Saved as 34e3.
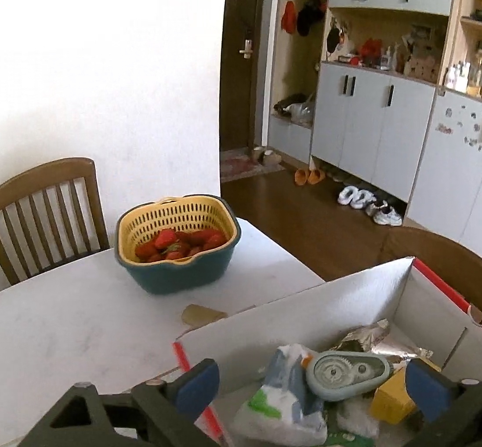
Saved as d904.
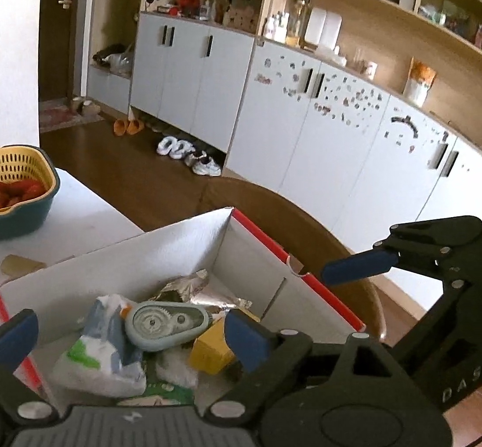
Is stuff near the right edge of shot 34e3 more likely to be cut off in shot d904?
No
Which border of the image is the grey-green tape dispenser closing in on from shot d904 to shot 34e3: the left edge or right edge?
Right edge
